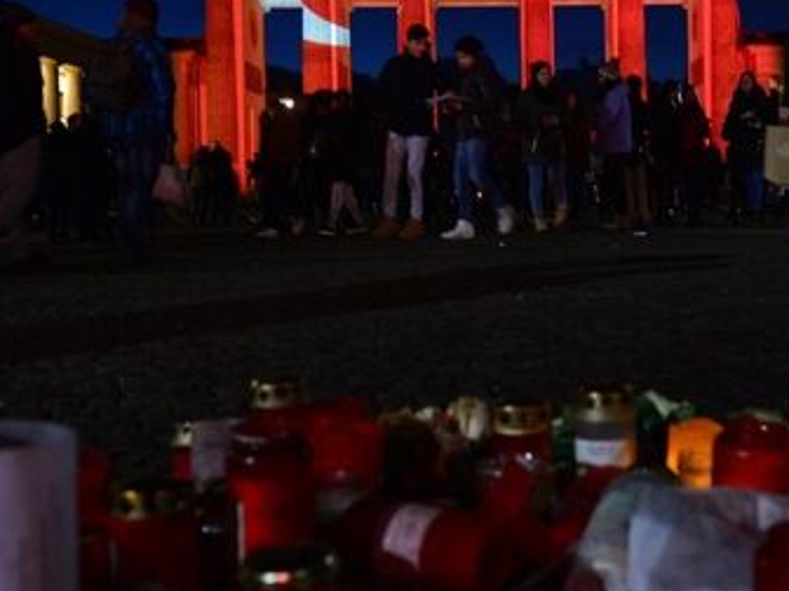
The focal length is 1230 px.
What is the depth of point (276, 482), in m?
1.314
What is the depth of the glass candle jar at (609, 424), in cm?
176.3
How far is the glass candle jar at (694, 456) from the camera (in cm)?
177.4
